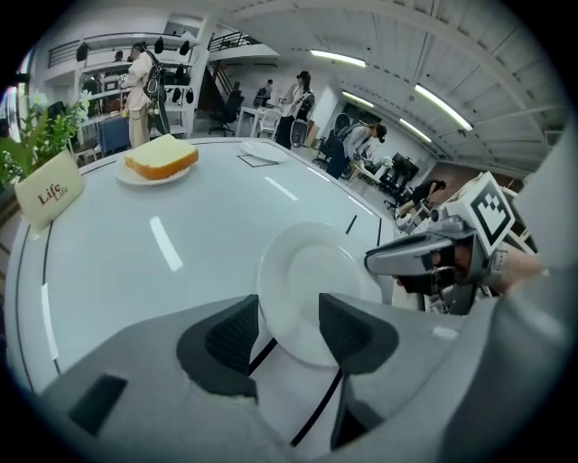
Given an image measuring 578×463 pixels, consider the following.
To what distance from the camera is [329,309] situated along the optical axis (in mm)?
78

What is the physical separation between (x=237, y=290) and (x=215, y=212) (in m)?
0.11

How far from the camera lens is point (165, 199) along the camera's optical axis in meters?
0.15

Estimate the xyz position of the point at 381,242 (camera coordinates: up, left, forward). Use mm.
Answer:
(-36, -219, 284)

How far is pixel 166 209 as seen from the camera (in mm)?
143

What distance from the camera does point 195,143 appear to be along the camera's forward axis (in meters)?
0.29

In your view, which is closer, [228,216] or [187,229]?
[187,229]

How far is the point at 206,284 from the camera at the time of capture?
0.11 metres

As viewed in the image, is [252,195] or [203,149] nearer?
[252,195]

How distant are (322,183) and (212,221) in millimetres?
323

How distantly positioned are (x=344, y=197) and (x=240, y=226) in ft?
1.02

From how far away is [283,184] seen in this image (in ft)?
0.95

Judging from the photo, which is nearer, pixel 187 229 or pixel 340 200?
pixel 187 229

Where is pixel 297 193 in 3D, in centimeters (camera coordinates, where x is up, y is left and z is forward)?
(7.2, -1.9, 28.6)

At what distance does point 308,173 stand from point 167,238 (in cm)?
38.4

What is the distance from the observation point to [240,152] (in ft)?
1.10

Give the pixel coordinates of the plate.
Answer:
(307, 277)

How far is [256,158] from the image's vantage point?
338 millimetres
